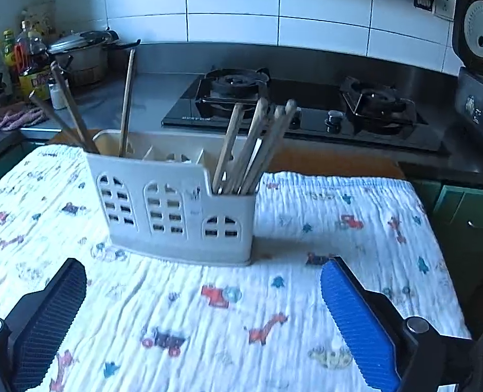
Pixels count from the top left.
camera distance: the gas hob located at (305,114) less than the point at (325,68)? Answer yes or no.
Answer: yes
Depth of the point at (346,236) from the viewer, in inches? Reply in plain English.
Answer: Along the camera's viewing axis, the point at (346,236) is 17.1 inches out.
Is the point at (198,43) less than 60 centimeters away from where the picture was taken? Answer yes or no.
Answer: no
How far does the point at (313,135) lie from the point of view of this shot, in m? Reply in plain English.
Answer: The camera sees the point at (313,135) at a depth of 0.725 meters.
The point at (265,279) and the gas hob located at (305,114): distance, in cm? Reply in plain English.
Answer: The actual distance between the point at (265,279) and the gas hob located at (305,114) is close to 57.4 centimeters.
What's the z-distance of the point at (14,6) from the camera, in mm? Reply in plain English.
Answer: The camera sees the point at (14,6) at a depth of 809 millimeters.
